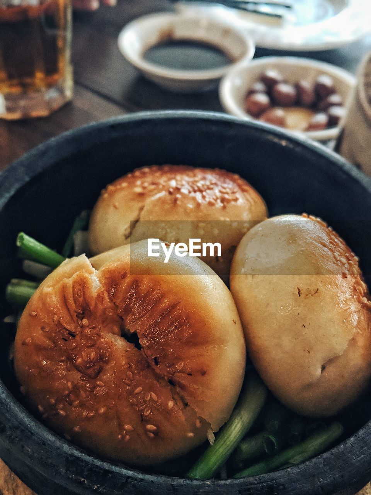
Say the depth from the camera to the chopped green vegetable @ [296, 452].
26.5 cm
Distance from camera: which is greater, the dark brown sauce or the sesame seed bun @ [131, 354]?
The dark brown sauce
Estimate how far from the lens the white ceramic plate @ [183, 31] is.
48.8 cm
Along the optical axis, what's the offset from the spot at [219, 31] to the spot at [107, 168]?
-16.5 cm
